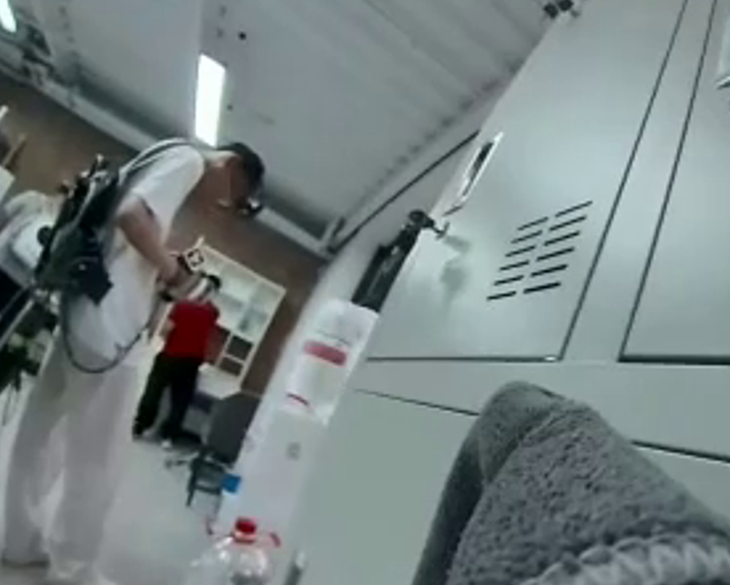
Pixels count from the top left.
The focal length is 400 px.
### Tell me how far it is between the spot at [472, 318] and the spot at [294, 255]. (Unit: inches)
178.4 in

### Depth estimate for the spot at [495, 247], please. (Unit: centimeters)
27.1 cm

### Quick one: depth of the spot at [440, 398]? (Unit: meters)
0.225 m

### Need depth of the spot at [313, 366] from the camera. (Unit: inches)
62.6 in

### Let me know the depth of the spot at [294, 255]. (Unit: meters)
4.679 m

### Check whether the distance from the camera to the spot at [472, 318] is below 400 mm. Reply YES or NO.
YES

